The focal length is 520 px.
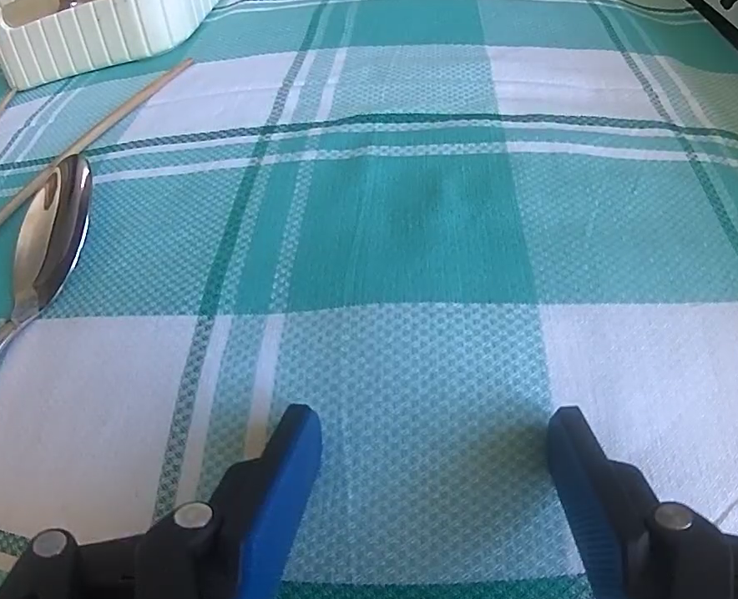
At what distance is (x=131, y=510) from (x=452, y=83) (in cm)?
21.3

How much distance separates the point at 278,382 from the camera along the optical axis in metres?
0.137

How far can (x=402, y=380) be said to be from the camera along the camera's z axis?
0.437 ft

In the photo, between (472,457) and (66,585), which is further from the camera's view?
(472,457)

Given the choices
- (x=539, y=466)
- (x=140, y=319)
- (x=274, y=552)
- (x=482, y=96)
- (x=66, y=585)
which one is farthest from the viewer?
(x=482, y=96)

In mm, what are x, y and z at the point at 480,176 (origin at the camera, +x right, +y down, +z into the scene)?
(40, -45, 178)

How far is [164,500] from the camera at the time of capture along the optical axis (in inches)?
4.67

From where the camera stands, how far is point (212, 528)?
0.246ft

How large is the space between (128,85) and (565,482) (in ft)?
0.969

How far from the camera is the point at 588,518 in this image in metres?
0.082

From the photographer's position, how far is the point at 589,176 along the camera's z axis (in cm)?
17.5

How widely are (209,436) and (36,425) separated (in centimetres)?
6.3

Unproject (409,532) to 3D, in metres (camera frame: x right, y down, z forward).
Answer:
(0.008, 0.054, 0.109)

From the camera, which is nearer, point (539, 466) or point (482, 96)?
point (539, 466)

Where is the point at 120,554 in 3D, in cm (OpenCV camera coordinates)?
(-4.4, 4.3, 7.3)

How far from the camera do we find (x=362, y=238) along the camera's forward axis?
16.5 cm

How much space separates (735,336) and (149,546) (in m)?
0.159

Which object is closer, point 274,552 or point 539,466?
point 274,552

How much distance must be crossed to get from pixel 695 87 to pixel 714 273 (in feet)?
0.456

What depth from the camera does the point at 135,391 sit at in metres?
0.139

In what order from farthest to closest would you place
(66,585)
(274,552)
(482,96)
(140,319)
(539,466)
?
(482,96), (140,319), (539,466), (274,552), (66,585)

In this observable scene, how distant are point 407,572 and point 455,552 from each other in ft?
0.038

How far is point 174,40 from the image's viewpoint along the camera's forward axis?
10.96 inches
